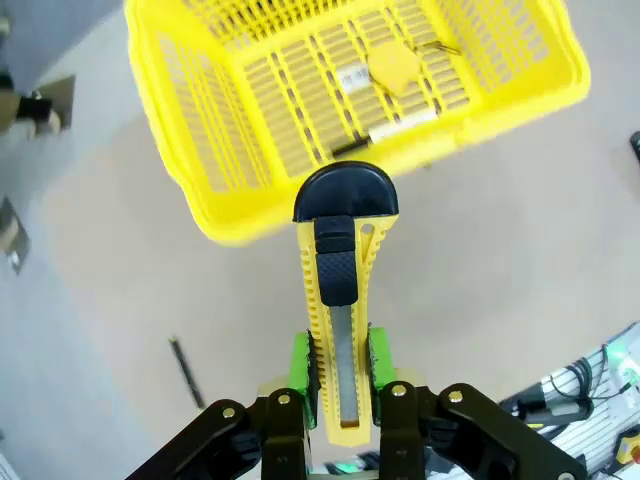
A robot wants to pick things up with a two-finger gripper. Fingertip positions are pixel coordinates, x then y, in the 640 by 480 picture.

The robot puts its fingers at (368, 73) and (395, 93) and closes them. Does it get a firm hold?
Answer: No

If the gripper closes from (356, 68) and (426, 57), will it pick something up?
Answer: Yes

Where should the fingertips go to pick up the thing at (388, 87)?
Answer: [[367, 48], [417, 89]]

